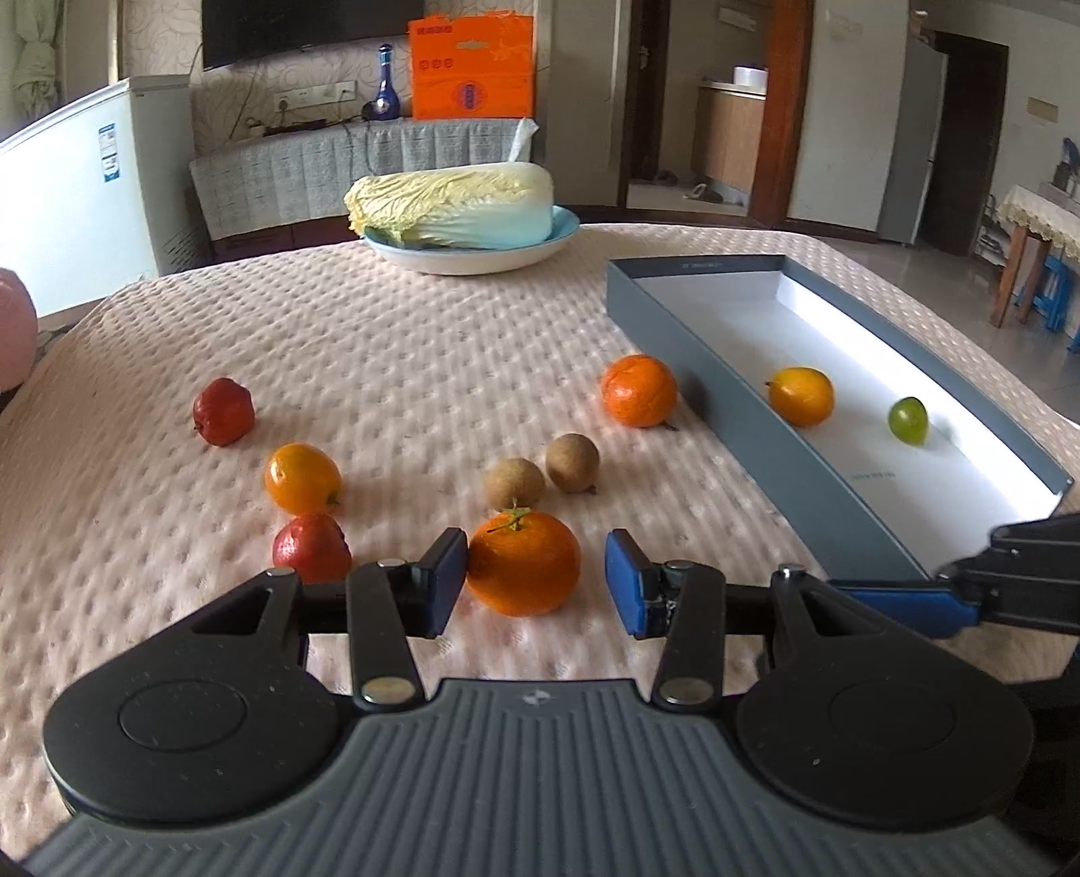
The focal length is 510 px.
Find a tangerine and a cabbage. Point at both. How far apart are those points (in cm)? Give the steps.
Tangerine: pixel (523, 555), depth ≈ 15.1 cm
Cabbage: pixel (474, 205), depth ≈ 41.1 cm
Gap across the image ≈ 23.7 cm
Depth gap = 41.1 − 15.1 = 26.0 cm
Distance = √(gap across the image² + depth gap²) = √(23.7² + 26.0²) = 35.2 cm
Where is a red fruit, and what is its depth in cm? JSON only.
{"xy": [223, 412], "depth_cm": 22.8}
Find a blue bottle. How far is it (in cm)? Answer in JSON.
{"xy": [384, 108], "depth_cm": 157.0}
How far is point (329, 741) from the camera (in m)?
0.048
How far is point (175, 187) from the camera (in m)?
1.336
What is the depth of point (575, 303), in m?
0.381
